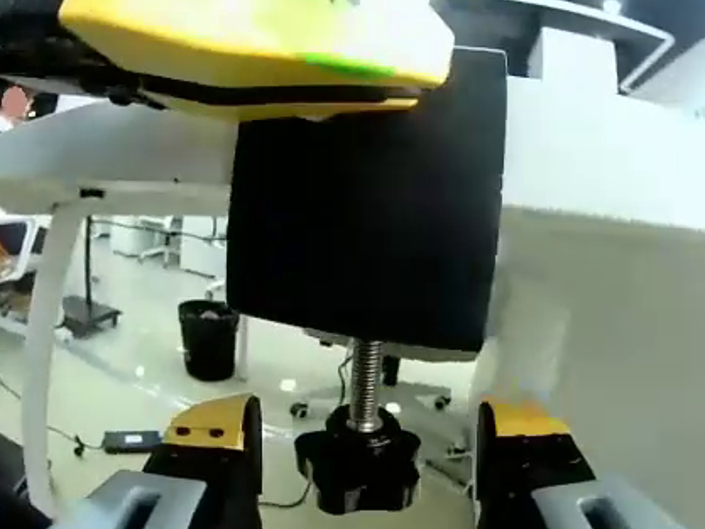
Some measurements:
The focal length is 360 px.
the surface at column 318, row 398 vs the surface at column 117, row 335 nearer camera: the surface at column 318, row 398
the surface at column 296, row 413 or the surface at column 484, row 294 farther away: the surface at column 296, row 413
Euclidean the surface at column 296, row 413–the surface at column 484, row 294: 49.7 inches
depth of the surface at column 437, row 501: 30.5 inches
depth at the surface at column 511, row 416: 3.4 inches
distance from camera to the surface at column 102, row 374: 45.1 inches
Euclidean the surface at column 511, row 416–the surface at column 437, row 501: 36.3 inches
